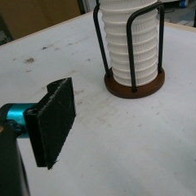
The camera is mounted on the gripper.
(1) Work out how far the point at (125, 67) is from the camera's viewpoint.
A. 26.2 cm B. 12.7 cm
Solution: A. 26.2 cm
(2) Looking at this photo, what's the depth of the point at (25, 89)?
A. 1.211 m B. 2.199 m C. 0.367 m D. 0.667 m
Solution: C. 0.367 m
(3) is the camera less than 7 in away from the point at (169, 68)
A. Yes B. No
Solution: B. No
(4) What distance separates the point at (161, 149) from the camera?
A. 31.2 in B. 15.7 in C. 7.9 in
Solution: C. 7.9 in
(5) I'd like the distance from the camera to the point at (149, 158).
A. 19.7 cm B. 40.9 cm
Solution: A. 19.7 cm
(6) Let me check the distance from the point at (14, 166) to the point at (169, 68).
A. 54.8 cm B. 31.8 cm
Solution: B. 31.8 cm
